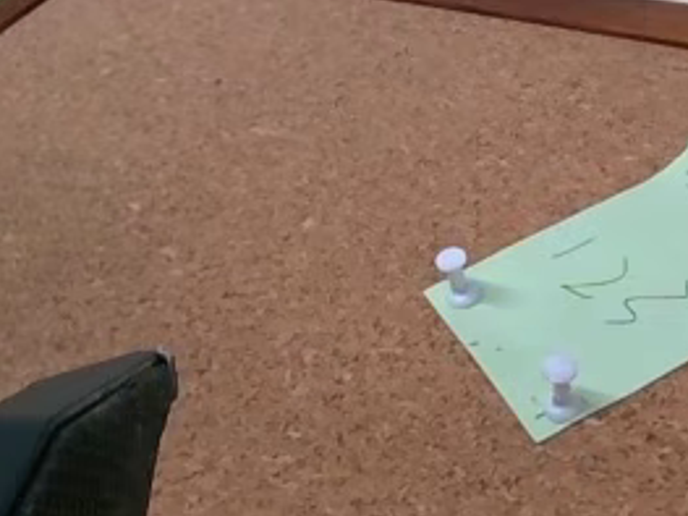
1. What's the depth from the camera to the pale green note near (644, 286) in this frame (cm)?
Roughly 21 cm from the viewpoint.
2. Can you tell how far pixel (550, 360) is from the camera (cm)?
Its depth is about 19 cm.
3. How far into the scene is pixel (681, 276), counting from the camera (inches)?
I'd say 8 in.
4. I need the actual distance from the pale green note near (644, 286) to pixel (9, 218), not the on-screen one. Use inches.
Approximately 7 in.
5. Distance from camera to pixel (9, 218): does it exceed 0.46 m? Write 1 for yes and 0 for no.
0
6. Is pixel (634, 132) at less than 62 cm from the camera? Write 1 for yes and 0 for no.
1
